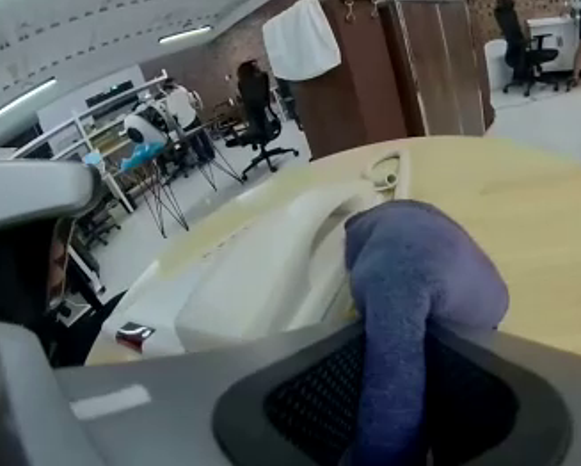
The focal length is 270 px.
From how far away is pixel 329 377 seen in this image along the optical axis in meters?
0.08

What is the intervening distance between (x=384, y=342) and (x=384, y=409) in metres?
0.02

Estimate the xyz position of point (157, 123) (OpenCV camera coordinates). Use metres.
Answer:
(-1.292, -0.941, 2.463)

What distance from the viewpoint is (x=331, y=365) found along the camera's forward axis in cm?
7.9

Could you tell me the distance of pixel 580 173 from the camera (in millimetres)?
145

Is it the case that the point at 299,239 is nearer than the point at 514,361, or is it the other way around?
the point at 514,361

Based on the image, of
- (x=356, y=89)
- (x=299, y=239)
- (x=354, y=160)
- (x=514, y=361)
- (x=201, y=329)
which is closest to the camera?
(x=514, y=361)

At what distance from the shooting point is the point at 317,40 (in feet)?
2.21

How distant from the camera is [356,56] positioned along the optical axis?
2.322 ft

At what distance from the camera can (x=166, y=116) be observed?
2.57 m

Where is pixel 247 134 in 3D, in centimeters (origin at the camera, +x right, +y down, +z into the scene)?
(-48.7, -101.1, 283.7)

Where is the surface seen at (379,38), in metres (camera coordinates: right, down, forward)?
(0.255, -0.664, 0.736)

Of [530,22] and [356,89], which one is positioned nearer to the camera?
[356,89]

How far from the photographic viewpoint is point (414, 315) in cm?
8.6

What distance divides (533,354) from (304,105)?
107.0cm

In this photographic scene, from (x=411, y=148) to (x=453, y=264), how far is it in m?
0.30

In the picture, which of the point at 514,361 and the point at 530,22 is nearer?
the point at 514,361

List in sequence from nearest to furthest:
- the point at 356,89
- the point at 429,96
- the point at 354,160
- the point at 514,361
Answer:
the point at 514,361 < the point at 354,160 < the point at 356,89 < the point at 429,96

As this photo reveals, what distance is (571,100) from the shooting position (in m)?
1.29

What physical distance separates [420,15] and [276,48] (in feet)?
1.94

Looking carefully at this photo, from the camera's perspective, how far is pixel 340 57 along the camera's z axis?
2.166 ft

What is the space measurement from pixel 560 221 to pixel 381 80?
85.0 centimetres

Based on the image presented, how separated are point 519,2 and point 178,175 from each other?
226.63 inches
